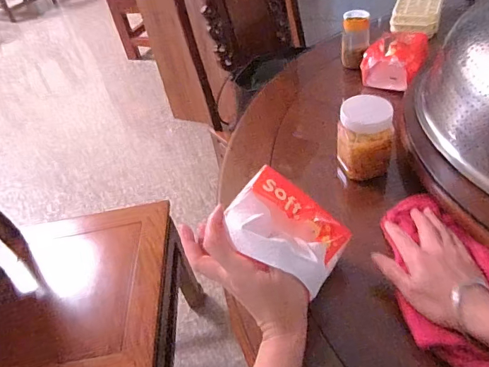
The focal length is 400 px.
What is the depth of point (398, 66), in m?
0.72
